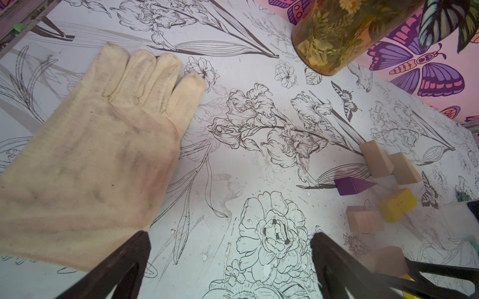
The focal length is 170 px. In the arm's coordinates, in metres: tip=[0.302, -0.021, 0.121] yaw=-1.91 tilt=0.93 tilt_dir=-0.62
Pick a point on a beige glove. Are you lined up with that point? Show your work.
Beige glove: at (83, 184)
Spot straight below the gripper: (197, 233)
Error right in the picture ≈ -0.116 m
Error up in the picture ≈ 0.043 m
Picture right, in the arm's axes = (cos(yaw), sin(yaw)) = (cos(-1.91), sin(-1.91)) = (-0.333, -0.943)
Picture up, in the arm's axes = (-sin(yaw), cos(yaw)) = (0.943, -0.333)
Move = error right × picture right + error up × picture up = -0.116 × (-0.333, -0.943) + 0.043 × (0.943, -0.333) = (0.079, 0.095) m
New position = tip + move = (0.302, -0.021) + (0.079, 0.095) = (0.381, 0.074) m
Distance to move = √(0.079² + 0.095²) = 0.124 m
Lined up (within 0.02 m)? 0.124 ≥ 0.02, so no
